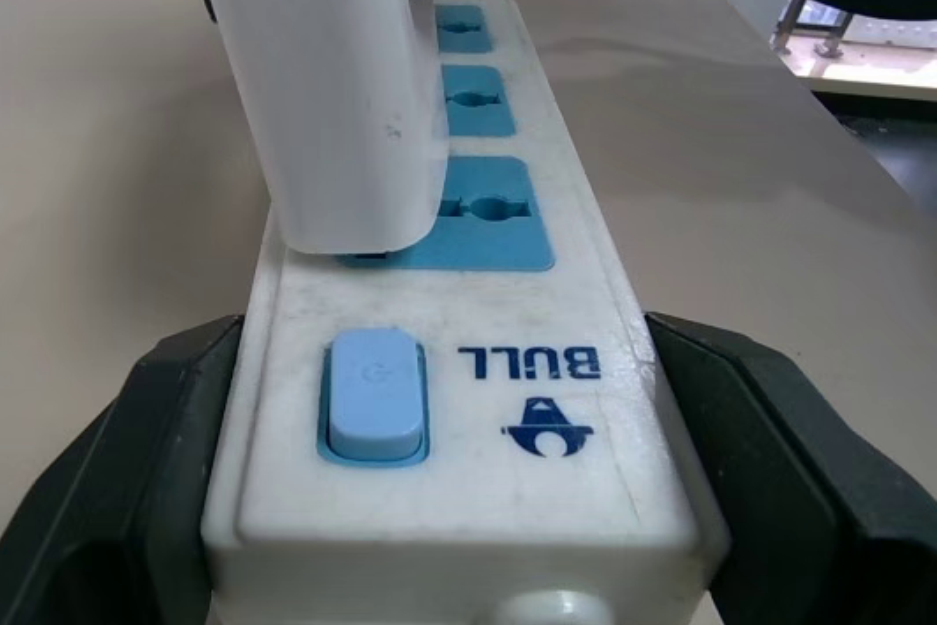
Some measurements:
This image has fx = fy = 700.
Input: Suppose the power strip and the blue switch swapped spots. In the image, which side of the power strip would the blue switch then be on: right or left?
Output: right
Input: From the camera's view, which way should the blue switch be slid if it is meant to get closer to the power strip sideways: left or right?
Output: right
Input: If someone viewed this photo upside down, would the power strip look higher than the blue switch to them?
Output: yes
